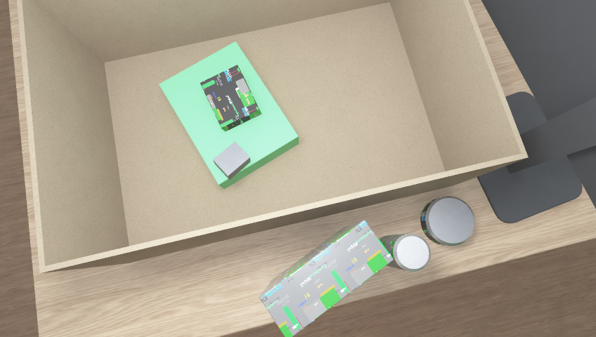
Prompt: How long would a straight line from the point at <111, 165> to the monitor at pixel <558, 87> be? Use cm.
Response: 72.8

Prompt: distance camera the box at pixel <230, 98>
Use cm.
Response: 59.7

Prompt: How far does the monitor at pixel <558, 87> lie from the point of view of this shot? Use cm.
Response: 51.7

Prompt: At what distance from the camera does the can at pixel <407, 251> appear? Use cm.
Response: 50.2

